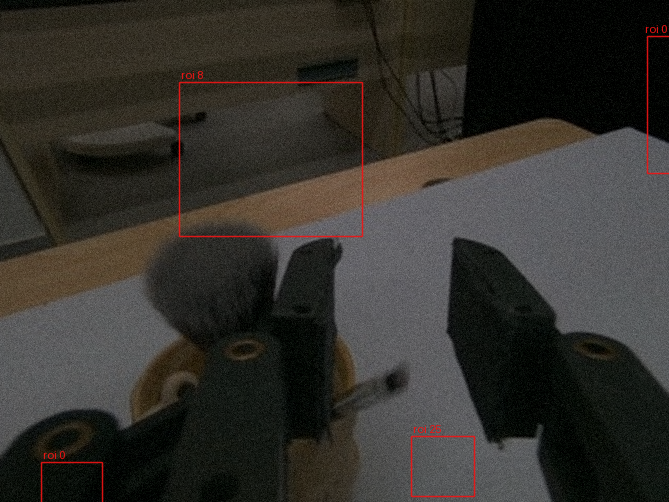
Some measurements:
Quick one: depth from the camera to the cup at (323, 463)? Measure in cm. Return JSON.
{"answer_cm": 15.4}

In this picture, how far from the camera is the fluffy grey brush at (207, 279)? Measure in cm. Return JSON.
{"answer_cm": 8.4}

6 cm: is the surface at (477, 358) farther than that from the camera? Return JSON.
{"answer": true}

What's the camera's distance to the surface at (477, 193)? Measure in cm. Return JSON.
{"answer_cm": 40.3}

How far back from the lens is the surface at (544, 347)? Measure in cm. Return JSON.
{"answer_cm": 7.4}

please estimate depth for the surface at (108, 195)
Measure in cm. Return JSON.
{"answer_cm": 159.1}

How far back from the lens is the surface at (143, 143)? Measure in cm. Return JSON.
{"answer_cm": 169.2}

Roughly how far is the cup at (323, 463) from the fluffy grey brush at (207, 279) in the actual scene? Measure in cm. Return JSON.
{"answer_cm": 9.9}

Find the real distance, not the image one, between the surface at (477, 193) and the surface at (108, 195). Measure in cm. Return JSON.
{"answer_cm": 150.6}

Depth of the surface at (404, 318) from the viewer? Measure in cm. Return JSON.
{"answer_cm": 28.7}

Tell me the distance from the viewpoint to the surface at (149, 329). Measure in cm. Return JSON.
{"answer_cm": 28.3}

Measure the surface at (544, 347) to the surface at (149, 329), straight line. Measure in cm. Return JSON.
{"answer_cm": 25.9}

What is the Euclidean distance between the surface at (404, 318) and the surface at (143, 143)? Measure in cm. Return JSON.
{"answer_cm": 165.3}

